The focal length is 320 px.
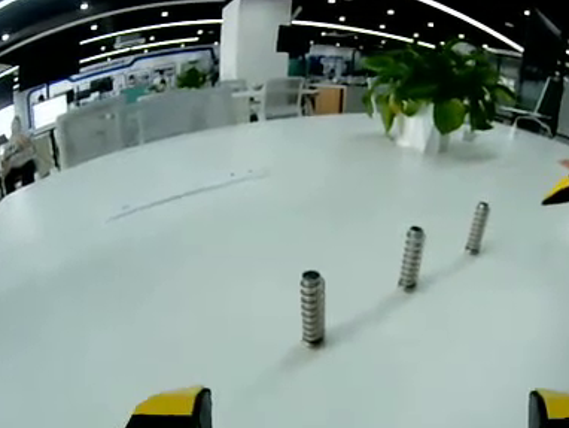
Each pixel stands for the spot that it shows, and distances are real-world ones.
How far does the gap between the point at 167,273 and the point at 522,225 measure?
455 millimetres

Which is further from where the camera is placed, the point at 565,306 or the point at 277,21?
the point at 277,21

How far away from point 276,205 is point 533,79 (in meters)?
1.827

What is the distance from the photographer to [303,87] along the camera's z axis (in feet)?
11.241

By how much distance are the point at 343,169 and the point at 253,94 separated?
110.65 inches

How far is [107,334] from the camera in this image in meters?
0.226

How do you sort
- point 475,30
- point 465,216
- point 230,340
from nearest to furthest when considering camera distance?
1. point 230,340
2. point 465,216
3. point 475,30

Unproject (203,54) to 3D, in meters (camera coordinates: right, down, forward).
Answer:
(-1.744, -3.111, 5.517)

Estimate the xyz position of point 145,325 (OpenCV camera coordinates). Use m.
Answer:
(-0.122, 0.086, 0.235)

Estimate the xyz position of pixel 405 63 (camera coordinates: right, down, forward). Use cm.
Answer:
(26.3, -37.0, 65.4)

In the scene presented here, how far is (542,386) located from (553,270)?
0.179 meters

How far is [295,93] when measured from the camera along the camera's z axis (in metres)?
3.297

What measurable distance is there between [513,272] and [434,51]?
1.852 ft

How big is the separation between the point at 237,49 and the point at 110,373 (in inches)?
212.23

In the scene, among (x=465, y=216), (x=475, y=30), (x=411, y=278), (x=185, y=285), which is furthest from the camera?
(x=475, y=30)

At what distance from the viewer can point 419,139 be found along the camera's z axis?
0.710 metres

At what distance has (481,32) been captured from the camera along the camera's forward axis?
4.548 m

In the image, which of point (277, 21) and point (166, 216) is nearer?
point (166, 216)

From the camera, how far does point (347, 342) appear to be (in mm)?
206

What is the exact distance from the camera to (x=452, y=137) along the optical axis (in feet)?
3.003

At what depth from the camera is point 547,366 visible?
0.489 ft

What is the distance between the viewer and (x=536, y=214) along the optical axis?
385 millimetres

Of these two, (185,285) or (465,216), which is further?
(465,216)
